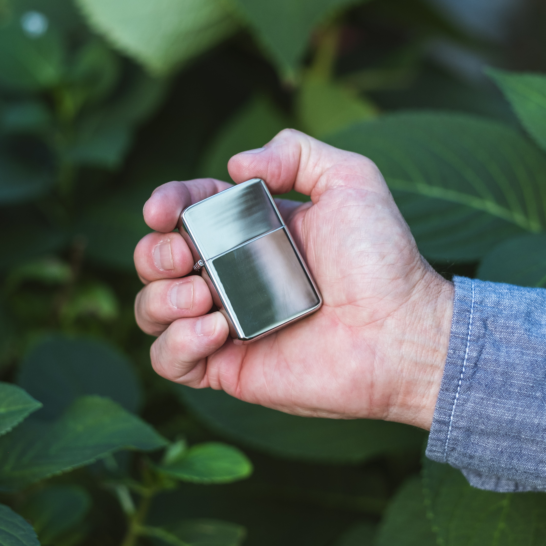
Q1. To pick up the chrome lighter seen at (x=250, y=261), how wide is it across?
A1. 0.037 metres

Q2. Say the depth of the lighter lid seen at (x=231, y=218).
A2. 0.303 metres

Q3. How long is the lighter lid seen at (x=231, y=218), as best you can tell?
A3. 0.034 metres

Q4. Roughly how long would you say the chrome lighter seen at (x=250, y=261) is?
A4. 0.057 metres

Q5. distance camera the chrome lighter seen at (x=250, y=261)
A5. 0.302 metres

